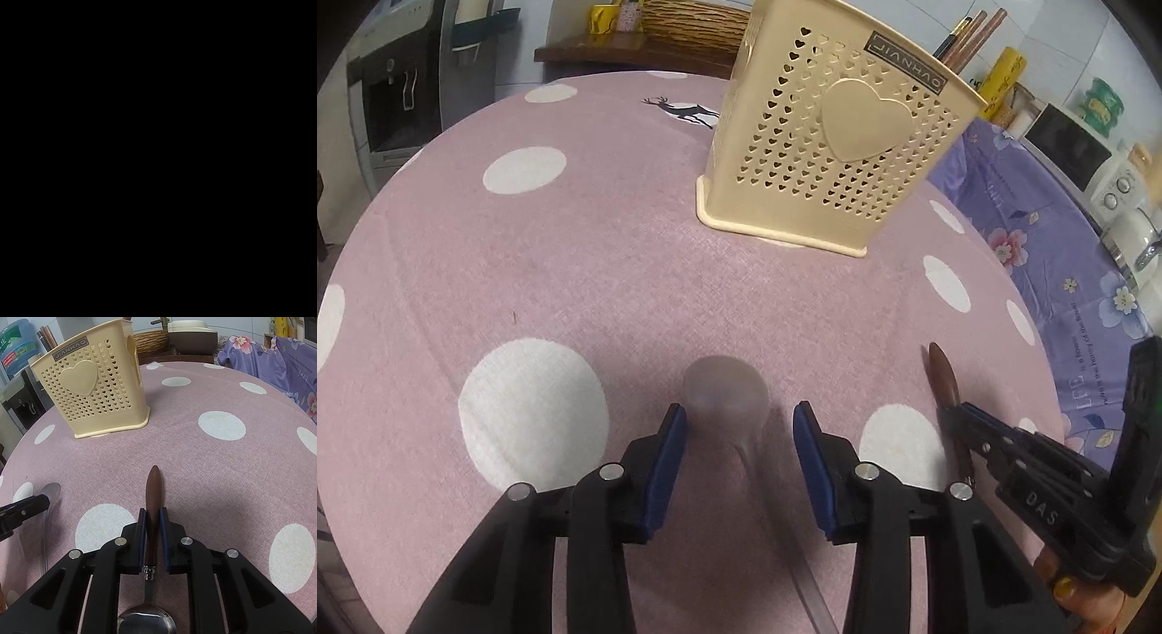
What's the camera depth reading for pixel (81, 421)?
201 millimetres
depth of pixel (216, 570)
65 millimetres
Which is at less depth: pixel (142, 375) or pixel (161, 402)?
Pixel (161, 402)
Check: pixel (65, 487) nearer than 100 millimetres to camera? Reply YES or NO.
NO
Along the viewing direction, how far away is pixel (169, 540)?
83 millimetres
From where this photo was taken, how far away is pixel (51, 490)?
171 millimetres
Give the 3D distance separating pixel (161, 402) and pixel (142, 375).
210 millimetres
